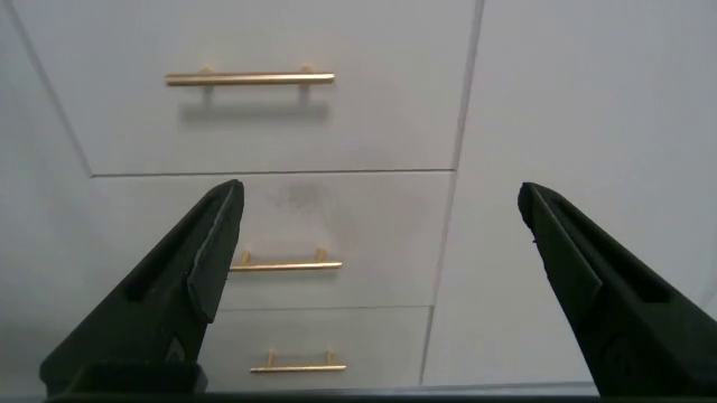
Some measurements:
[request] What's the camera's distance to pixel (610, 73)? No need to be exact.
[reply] 36cm
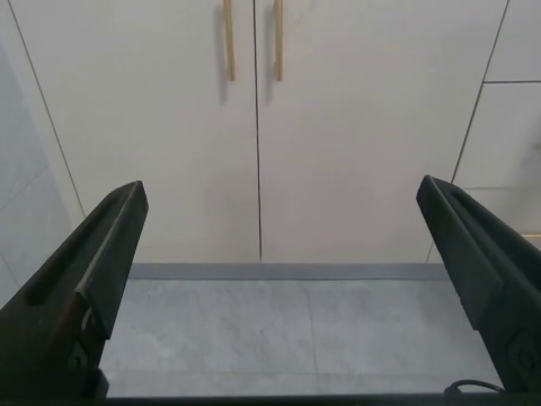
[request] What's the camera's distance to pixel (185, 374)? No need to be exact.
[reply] 82cm
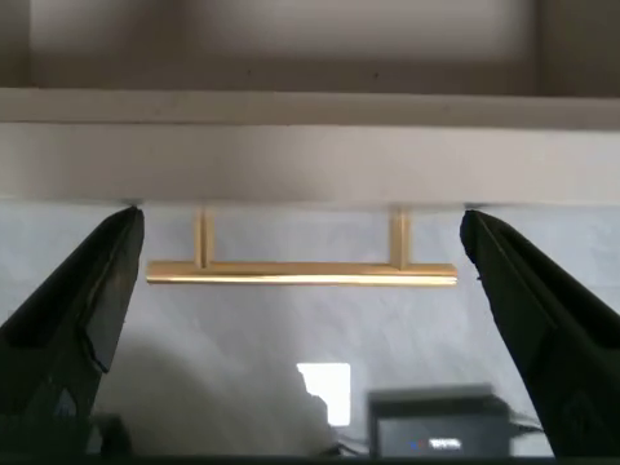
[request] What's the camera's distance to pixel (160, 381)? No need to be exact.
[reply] 62cm
